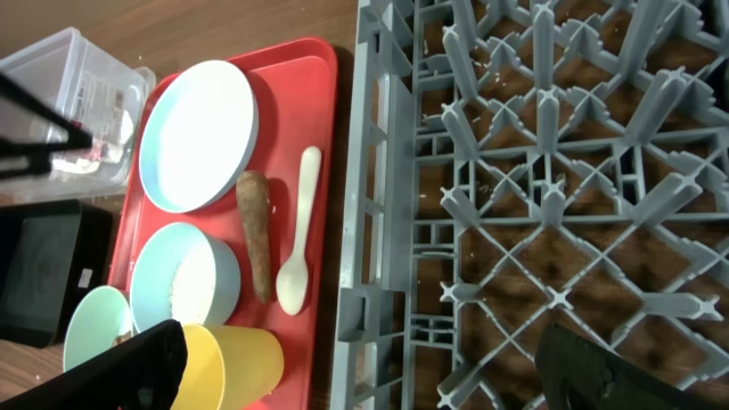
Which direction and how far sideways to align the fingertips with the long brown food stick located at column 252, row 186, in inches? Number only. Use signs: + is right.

-4.2

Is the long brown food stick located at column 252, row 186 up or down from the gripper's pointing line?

down

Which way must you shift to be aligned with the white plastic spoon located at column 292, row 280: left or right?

left

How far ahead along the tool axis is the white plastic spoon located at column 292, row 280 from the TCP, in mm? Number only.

204

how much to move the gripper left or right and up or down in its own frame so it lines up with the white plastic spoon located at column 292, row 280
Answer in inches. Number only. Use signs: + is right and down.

[-2.5, 5.2]

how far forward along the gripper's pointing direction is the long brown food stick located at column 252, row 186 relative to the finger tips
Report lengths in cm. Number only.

25.6

